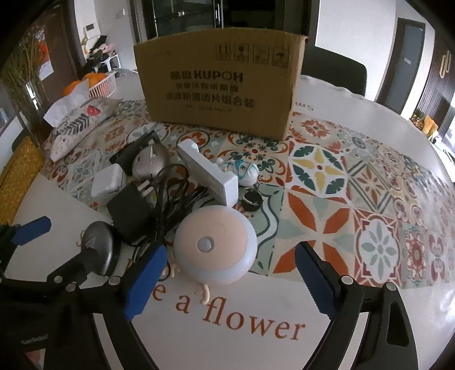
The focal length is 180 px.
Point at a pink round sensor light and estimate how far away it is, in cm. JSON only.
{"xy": [215, 244], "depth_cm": 12.9}
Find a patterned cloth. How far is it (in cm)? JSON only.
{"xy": [341, 176], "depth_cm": 20.5}
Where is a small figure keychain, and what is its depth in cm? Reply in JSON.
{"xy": [247, 170], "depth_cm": 17.8}
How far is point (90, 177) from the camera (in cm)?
21.9
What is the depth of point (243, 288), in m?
0.14
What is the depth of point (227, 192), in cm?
15.4
